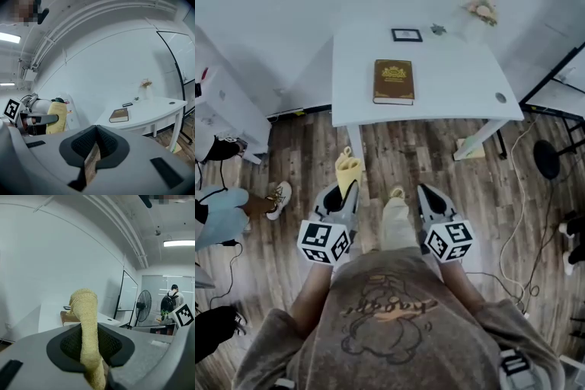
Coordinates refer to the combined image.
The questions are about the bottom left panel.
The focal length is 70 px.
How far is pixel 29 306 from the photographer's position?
582mm

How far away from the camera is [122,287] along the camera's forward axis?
1.445 metres

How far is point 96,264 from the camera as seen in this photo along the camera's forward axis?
1.273m

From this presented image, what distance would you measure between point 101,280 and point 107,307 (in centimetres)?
72.5

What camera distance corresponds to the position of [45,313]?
51.1 cm

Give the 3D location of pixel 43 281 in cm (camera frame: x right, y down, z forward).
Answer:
(-69.6, -14.3, 68.8)

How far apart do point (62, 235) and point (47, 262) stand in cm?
51.5

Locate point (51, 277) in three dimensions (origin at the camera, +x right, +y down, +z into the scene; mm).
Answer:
(-617, -198, 752)

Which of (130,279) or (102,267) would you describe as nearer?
(102,267)

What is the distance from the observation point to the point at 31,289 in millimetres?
586

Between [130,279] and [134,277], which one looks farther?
[134,277]

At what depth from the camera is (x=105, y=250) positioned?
56.21 inches

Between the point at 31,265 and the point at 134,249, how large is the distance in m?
2.704

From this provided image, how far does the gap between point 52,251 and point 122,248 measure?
87.51 inches

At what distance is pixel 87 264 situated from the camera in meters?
1.116

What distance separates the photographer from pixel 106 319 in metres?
0.881

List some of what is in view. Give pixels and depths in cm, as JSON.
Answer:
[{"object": "cloth", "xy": [84, 308], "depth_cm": 9.9}, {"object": "book", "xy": [67, 318], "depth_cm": 50.6}]

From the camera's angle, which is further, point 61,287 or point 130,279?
point 130,279
